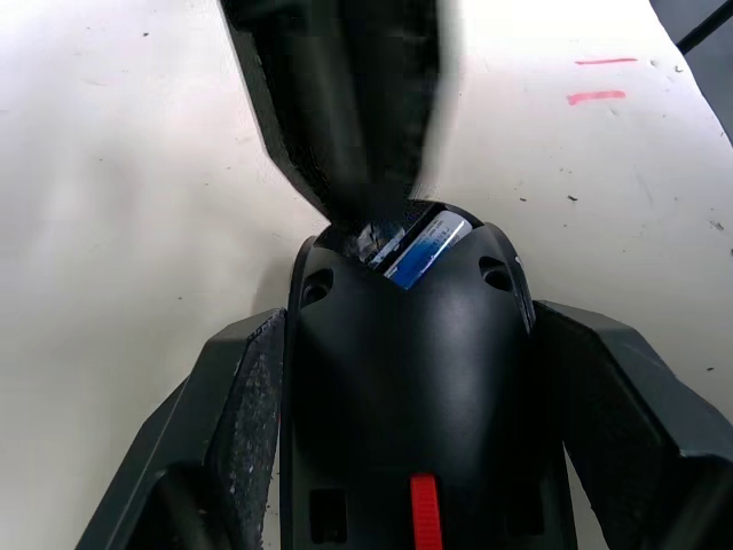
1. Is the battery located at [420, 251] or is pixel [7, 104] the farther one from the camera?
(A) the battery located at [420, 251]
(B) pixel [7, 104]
B
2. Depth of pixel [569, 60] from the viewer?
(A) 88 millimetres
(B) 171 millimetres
B
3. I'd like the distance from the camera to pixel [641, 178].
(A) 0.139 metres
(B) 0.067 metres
A
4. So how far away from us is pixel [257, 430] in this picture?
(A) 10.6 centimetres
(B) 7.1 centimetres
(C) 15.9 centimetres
B
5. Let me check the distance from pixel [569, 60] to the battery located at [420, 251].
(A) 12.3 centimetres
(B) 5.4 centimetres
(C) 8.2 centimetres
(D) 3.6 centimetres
A
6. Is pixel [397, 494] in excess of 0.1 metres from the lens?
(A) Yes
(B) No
B
